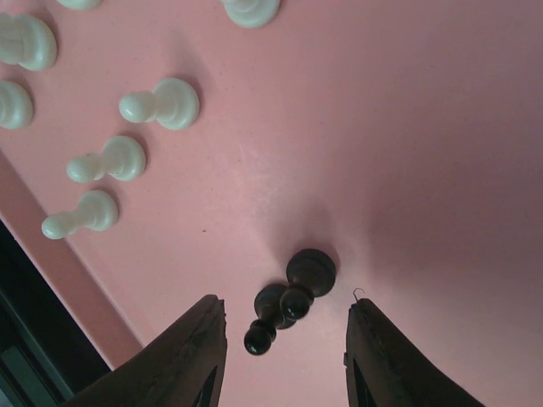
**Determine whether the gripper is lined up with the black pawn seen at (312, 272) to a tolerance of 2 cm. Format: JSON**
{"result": true}

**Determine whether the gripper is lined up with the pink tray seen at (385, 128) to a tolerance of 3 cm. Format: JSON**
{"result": false}

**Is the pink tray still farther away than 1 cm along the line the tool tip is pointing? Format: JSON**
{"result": true}

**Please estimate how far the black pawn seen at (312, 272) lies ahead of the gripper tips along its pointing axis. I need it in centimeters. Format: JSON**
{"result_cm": 1.2}

